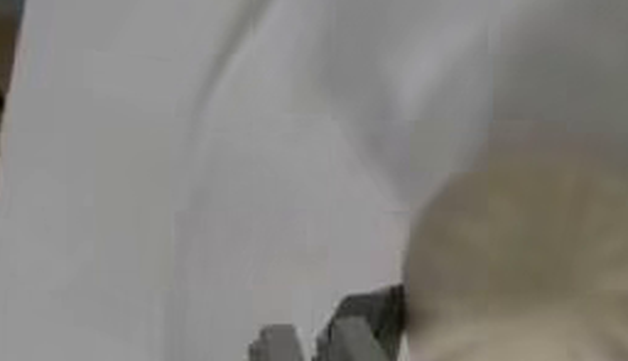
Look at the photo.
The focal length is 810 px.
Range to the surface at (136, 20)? 11.4 in
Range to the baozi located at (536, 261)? 8.8 in
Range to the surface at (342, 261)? 10.8 in
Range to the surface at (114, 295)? 11.7 in
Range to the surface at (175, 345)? 10.9 in
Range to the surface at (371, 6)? 10.0 in
